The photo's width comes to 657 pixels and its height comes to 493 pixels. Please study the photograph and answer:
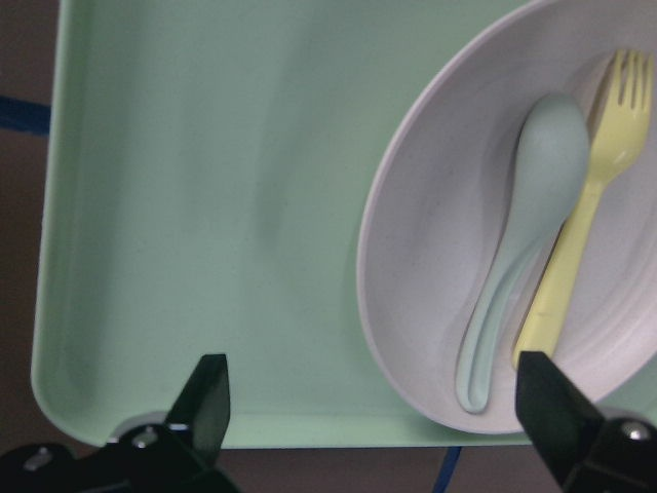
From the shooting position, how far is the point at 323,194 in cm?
18.4

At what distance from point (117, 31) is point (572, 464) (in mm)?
164

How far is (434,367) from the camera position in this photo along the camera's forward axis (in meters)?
0.224

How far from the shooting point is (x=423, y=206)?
7.56 inches

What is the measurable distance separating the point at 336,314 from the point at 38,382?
11.2cm

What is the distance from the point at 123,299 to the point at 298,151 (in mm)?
82

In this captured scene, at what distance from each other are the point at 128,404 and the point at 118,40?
133mm

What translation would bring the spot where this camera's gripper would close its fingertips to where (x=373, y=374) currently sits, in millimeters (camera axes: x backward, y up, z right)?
(-65, -22, 6)

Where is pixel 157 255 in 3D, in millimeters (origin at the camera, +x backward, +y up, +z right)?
(-171, -4, -64)

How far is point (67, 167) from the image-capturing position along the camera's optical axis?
0.491ft

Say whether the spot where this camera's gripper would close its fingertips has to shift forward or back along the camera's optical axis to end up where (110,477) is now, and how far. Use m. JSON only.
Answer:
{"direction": "back", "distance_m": 0.068}

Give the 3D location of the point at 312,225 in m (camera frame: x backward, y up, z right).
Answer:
(-0.186, 0.008, -0.009)

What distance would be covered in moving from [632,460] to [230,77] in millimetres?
148

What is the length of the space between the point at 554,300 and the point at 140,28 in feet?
0.658

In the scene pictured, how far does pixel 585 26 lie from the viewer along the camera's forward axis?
17.5cm

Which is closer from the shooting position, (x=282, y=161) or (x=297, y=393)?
(x=282, y=161)

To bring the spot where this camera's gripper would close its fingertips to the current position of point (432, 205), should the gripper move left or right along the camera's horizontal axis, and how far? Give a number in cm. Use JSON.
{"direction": "right", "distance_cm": 2.7}

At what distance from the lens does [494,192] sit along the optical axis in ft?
0.663

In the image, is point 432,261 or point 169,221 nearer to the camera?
point 169,221

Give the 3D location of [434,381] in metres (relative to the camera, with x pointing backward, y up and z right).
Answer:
(-0.224, -0.064, 0.046)

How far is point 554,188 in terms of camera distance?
0.636ft

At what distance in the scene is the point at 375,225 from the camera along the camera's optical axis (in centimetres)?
18.1

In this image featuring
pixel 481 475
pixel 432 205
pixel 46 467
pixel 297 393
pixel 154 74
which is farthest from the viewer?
pixel 481 475

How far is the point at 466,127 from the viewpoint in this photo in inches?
7.20

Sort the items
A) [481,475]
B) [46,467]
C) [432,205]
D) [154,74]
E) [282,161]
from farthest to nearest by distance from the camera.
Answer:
[481,475], [432,205], [282,161], [154,74], [46,467]

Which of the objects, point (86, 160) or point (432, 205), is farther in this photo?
point (432, 205)

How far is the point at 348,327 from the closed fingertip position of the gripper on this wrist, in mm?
51
